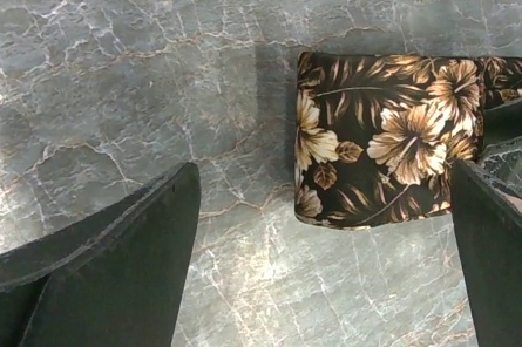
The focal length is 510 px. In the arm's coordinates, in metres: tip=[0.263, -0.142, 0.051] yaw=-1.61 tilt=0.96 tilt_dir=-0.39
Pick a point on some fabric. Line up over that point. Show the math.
Fabric: pixel (392, 109)
Going straight down, the gripper lands at: (303, 168)
Error right in the image ≈ 0.023 m
Error up in the image ≈ 0.019 m
Image right, in the arm's axes = (cos(yaw), sin(yaw)) = (cos(-1.61), sin(-1.61)) = (-0.039, -0.999)
Image up, in the arm's axes = (-sin(yaw), cos(yaw)) = (0.999, -0.039)
Move = error right · image right + error up · image up = 0.023 · (-0.039, -0.999) + 0.019 · (0.999, -0.039) = (0.018, -0.024) m
Goal = tip + move = (0.263, -0.142) + (0.018, -0.024) = (0.281, -0.166) m
Distance to move = √(0.018² + (-0.024)²) = 0.030 m
Lined up already (within 0.02 m)? 0.030 ≥ 0.02, so no
